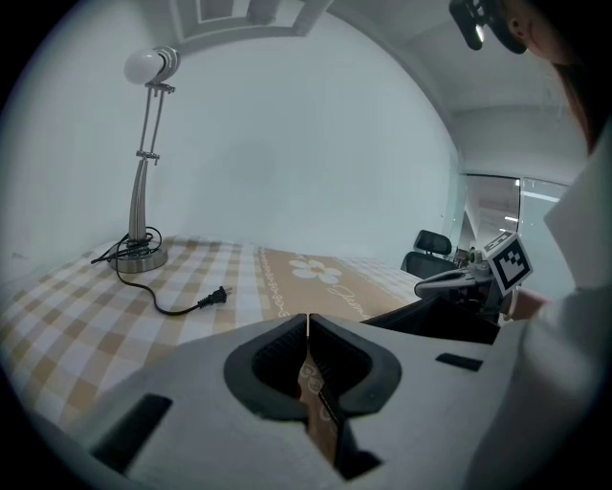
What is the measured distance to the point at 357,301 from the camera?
30.3 cm

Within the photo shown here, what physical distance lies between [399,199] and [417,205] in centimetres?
27.9

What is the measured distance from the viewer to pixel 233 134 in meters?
0.395

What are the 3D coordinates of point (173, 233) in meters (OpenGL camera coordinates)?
(-0.460, 0.034, -0.398)

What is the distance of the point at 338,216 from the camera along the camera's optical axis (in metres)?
0.647

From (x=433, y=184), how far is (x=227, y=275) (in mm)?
1622

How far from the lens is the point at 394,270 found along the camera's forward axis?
634 millimetres

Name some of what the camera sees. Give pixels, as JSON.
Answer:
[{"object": "box", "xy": [450, 320]}]

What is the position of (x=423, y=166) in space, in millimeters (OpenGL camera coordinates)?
(926, 612, -863)

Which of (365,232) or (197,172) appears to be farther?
(365,232)

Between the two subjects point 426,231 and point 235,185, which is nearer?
point 235,185

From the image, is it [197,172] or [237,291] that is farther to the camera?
[197,172]

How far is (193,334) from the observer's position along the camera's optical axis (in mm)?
136

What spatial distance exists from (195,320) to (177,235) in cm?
37.2

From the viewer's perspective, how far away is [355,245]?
733 mm

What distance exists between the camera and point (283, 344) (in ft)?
0.233

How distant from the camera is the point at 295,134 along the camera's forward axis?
477 millimetres

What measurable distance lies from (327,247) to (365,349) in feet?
2.013
